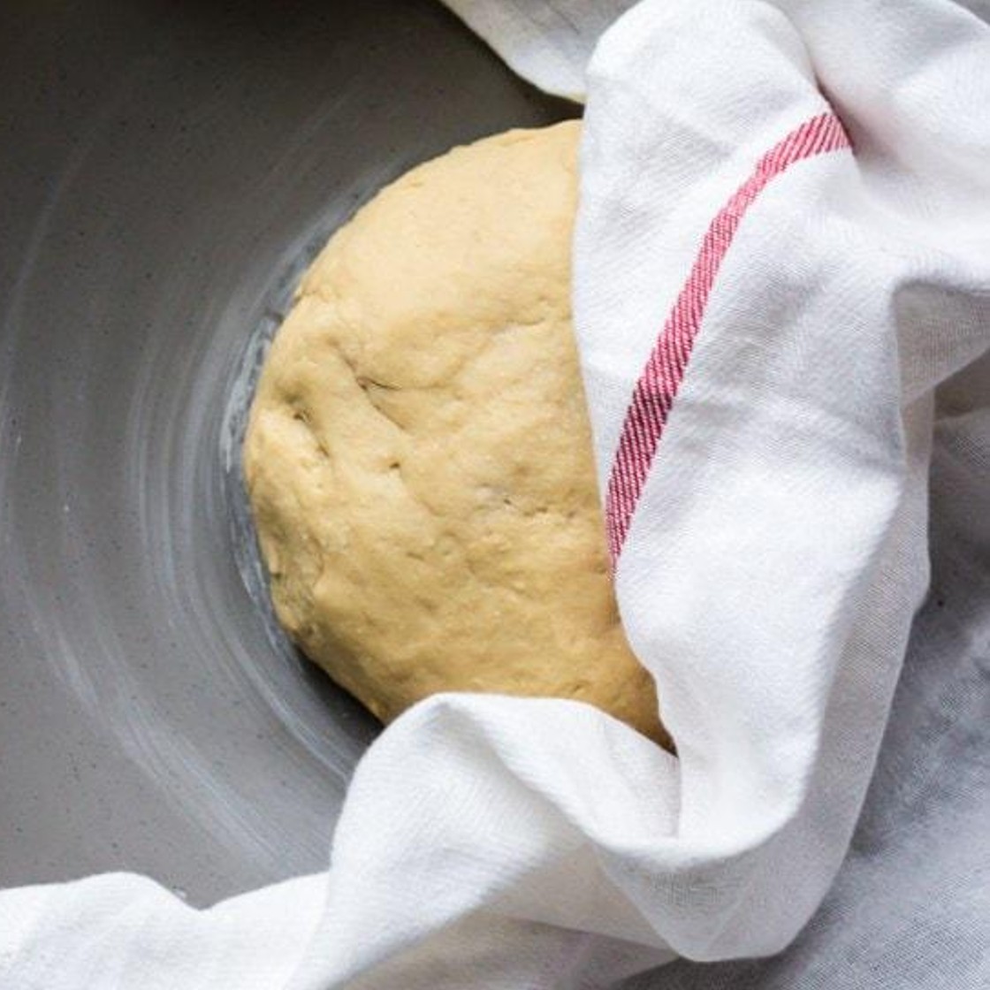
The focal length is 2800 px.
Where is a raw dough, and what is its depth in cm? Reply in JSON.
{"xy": [444, 446], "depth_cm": 60.8}
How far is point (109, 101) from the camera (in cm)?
65.0
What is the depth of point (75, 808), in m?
0.642
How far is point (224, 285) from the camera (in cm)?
66.7
